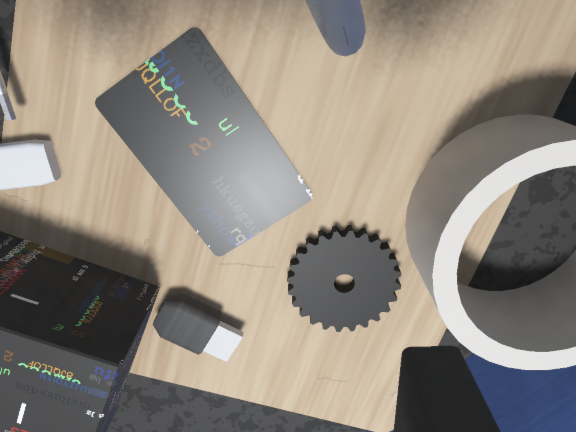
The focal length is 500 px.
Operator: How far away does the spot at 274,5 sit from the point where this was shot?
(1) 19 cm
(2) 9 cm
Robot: (1)
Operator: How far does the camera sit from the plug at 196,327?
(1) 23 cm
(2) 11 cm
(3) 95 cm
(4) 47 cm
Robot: (1)
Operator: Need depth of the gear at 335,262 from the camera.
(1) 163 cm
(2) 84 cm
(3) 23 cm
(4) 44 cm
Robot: (3)
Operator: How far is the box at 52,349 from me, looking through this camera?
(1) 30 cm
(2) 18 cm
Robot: (2)
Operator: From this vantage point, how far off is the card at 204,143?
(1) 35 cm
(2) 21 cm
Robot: (2)
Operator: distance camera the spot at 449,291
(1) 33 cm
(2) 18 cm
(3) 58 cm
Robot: (2)
